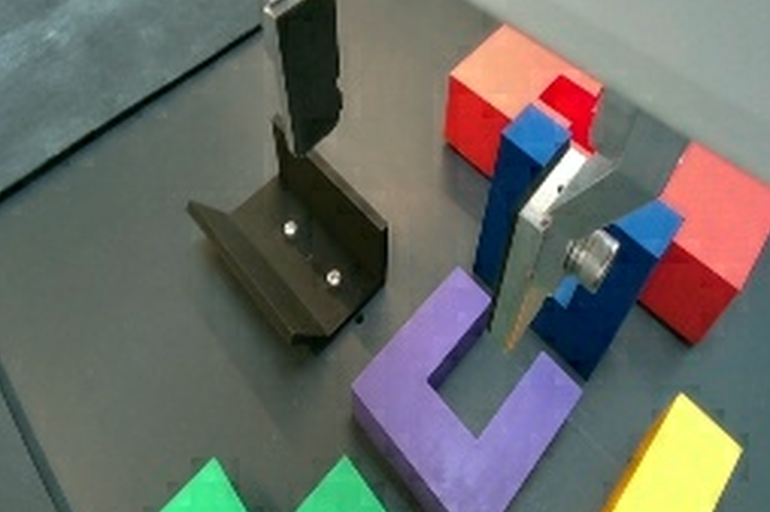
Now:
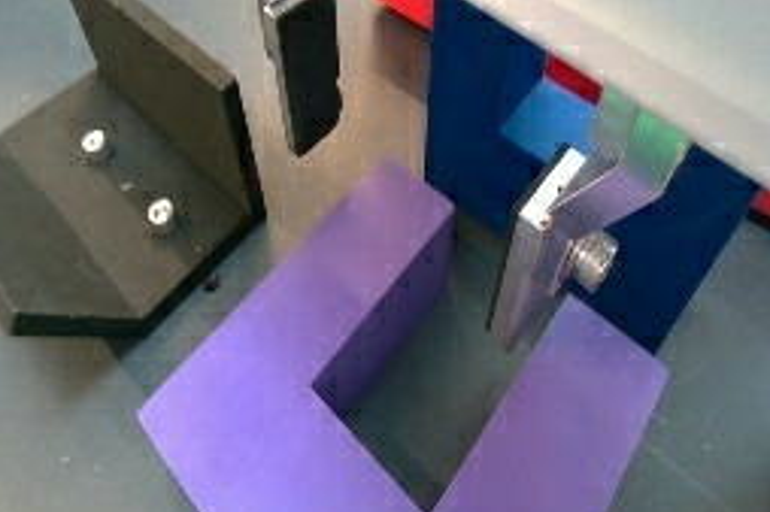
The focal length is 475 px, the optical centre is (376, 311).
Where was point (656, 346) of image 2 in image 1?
[586, 377]
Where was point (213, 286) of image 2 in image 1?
[359, 320]
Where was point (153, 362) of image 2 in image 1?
[333, 358]
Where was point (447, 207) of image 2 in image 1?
[488, 299]
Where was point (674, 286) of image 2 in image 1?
[593, 351]
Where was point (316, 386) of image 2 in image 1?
[429, 380]
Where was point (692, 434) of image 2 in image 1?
[598, 422]
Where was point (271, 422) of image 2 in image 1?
[410, 395]
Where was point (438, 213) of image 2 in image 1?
[483, 302]
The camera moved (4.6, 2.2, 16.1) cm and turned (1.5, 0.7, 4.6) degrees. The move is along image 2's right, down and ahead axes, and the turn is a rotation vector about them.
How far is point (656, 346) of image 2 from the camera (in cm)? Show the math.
Same point in image 1: (586, 377)
Lens distortion: small, but non-square pixels can throw off triangulation
Depth by eye ≈ 15.7 cm
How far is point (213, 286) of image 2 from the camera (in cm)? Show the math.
Same point in image 1: (359, 320)
Lens distortion: small
With the camera's turn undone = (359, 320) rotated by (-1.5, -0.7, -4.6) degrees = (354, 334)
Shift in x = 354 − 213 = 141 px
Pixels from centre = 354 − 376 = -22 px
Depth = (focal length × move right − pixels from centre × move ahead) / shift = (475 × 4.6 − (-22) × 16.1) / 141 = (2185 − (-354.2)) / 141 = 2539.2 / 141 = 18.0 cm
